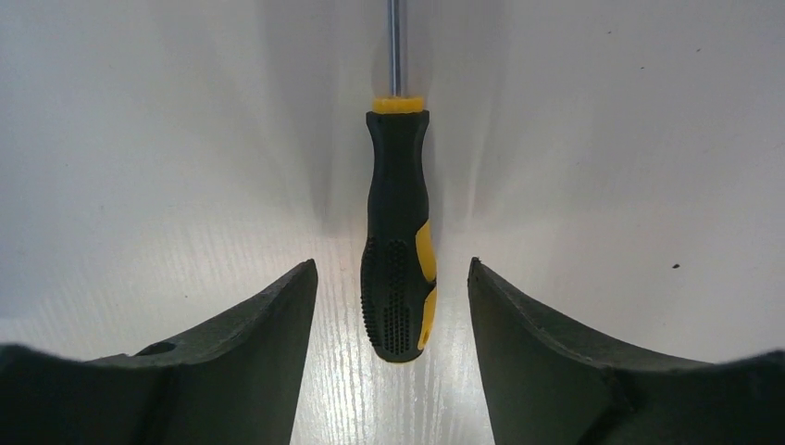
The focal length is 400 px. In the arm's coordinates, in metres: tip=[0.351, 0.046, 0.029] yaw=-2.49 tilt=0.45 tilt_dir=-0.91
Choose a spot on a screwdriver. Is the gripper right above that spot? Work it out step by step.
Screwdriver: pixel (399, 259)
Spot straight below the gripper: (391, 267)
Gap right in the picture ≈ 0.003 m
Gap up in the picture ≈ 0.009 m
Picture right, in the arm's axes = (cos(yaw), sin(yaw)) = (cos(-2.49), sin(-2.49)) = (-0.795, -0.606)
Picture up, in the arm's axes = (-sin(yaw), cos(yaw)) = (0.606, -0.795)
Move = gap right * picture right + gap up * picture up = 0.003 * (-0.795, -0.606) + 0.009 * (0.606, -0.795) = (0.003, -0.009) m
New position = tip + move = (0.351, 0.046) + (0.003, -0.009) = (0.354, 0.037) m
Distance to move = sqrt(0.003^2 + (-0.009)^2) = 0.009 m
Lined up (within 0.02 m)? 0.009 < 0.02, so yes
